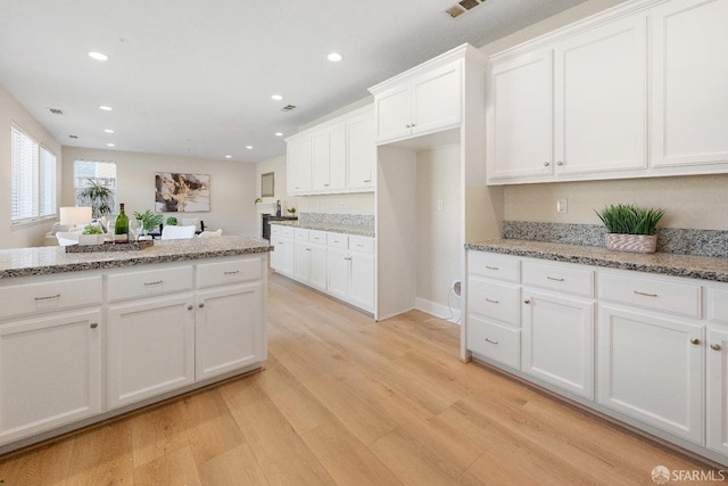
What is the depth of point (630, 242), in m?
2.018
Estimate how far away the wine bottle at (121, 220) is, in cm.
213.3
